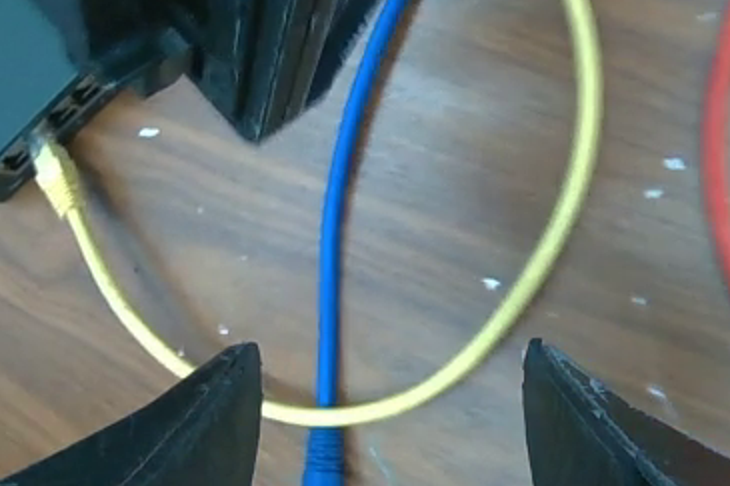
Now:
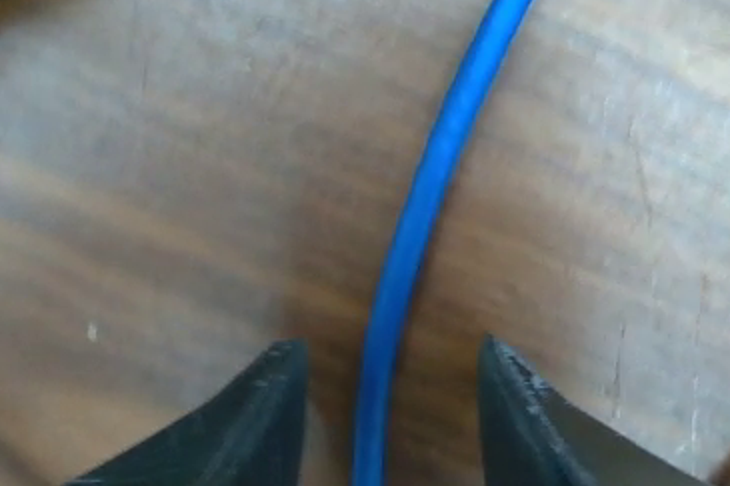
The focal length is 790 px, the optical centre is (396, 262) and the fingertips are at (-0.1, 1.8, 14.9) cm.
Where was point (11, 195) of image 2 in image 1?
[169, 140]
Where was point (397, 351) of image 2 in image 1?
[341, 208]
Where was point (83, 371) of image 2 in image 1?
[194, 232]
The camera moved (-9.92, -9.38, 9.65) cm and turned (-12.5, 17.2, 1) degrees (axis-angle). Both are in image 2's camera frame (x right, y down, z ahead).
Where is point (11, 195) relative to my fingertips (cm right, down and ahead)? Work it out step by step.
Match in image 1: (169, 140)
Lens distortion: small
With the camera's turn undone = (169, 140) rotated by (12.5, -17.2, -1) degrees = (-154, -75)
Parallax in y = -75 - 195 = -270 px
Pixels from centre = -75 - 262 = -337 px
Depth = (focal length * move down - pixels from centre * move ahead) / parallax = (790 * (-9.38) - (-337) * 9.65) / (-270) = (-7410.2 - (-3252.05)) / (-270) = -4158.15 / (-270) = 15.4 cm
Right of the camera = (x - centre x) * depth / focal length = (11 - 396) * 15.4 / 790 = -7.5 cm
Down from the camera = (y - centre y) * depth / focal length = (195 - 262) * 15.4 / 790 = -1.3 cm
From the fingertips = (right, down, depth) - fingertips = (-7.5, -1.3, 15.4) - (-0.1, 1.8, 14.9) = (-7.4, -3.1, 0.5) cm
Between the fingers? no
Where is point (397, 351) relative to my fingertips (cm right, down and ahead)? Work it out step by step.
Match in image 1: (341, 208)
Lens distortion: small
With the camera's turn undone = (341, 208) rotated by (12.5, -17.2, -1) degrees = (78, 21)
Parallax in y = 21 - 351 = -330 px
Pixels from centre = 21 - 262 = -241 px
Depth = (focal length * move down - pixels from centre * move ahead) / parallax = (790 * (-9.38) - (-241) * 9.65) / (-330) = (-7410.2 - (-2325.65)) / (-330) = -5084.55 / (-330) = 15.4 cm
Right of the camera = (x - centre x) * depth / focal length = (397 - 396) * 15.4 / 790 = 0.0 cm
Down from the camera = (y - centre y) * depth / focal length = (351 - 262) * 15.4 / 790 = 1.7 cm
From the fingertips = (right, down, depth) - fingertips = (0.0, 1.7, 15.4) - (-0.1, 1.8, 14.9) = (0.1, -0.1, 0.5) cm
Between the fingers? yes
